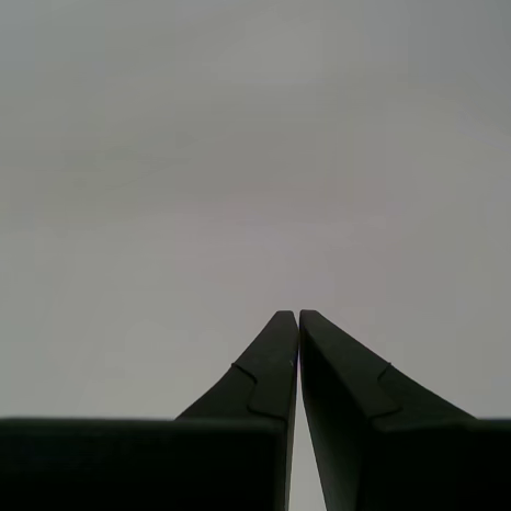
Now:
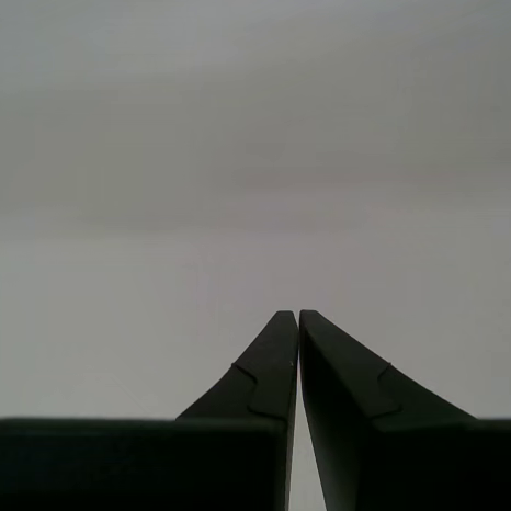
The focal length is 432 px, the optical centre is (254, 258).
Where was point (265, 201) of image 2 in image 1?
[326, 237]
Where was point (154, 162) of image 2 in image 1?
[237, 211]
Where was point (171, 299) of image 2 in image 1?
[255, 319]
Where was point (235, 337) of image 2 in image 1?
hidden
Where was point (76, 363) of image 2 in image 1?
[186, 368]
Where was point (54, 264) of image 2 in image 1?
[168, 293]
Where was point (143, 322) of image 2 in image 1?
[234, 337]
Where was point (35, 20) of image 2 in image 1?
[147, 110]
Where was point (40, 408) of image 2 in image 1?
[162, 402]
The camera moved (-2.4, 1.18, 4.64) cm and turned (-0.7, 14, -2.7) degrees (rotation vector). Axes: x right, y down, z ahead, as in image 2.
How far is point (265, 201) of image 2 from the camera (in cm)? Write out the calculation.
Match in image 1: (326, 237)
Lens distortion: small
With the camera's turn undone = (326, 237) rotated by (0.7, -14, 2.7) degrees = (221, 233)
Shift in x = 221 - 265 = -44 px
Pixels from centre = 221 - 254 = -33 px
Depth = (focal length · move right - pixels from centre · move ahead) / shift = (432 · (-2.4) - (-33) · 4.64) / (-44) = (-1036.8 - (-153.12)) / (-44) = -883.68 / (-44) = 20.1 cm
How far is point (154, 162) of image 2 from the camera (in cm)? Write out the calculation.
Match in image 1: (237, 211)
Lens distortion: small
With the camera's turn undone = (237, 211) rotated by (0.7, -14, 2.7) degrees = (131, 200)
Shift in y = 200 - 162 = 38 px
Pixels from centre = 200 - 258 = -58 px
Depth = (focal length · move down - pixels from centre · move ahead) / shift = (432 · 1.18 - (-58) · 4.64) / 38 = (509.76 - (-269.12)) / 38 = 778.88 / 38 = 20.5 cm
